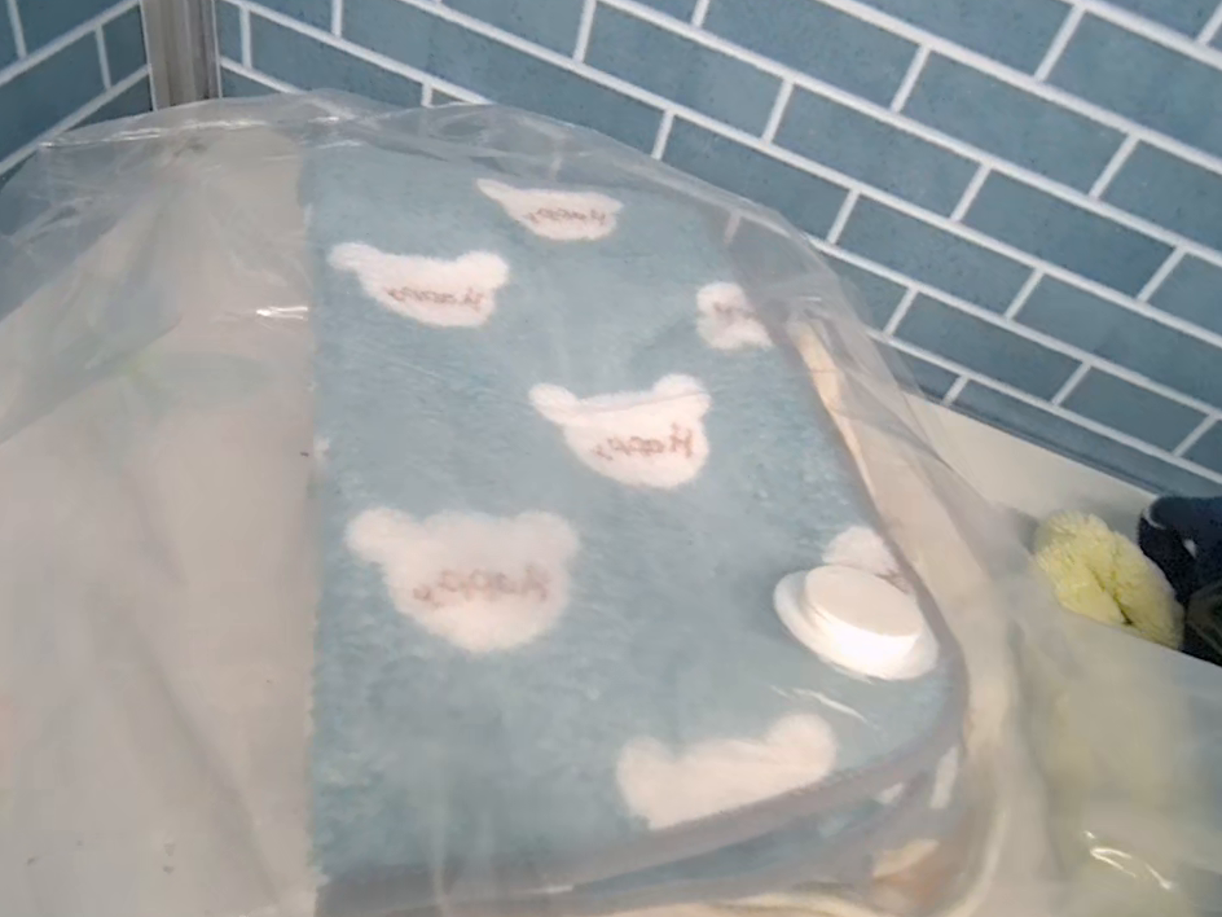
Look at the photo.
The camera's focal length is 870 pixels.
Query: Find the depth of the round white valve cap at (845,609).
Result: 11.9 in
Query: Before I go further, how long is the round white valve cap at (845,609)?
Result: 2.3 in
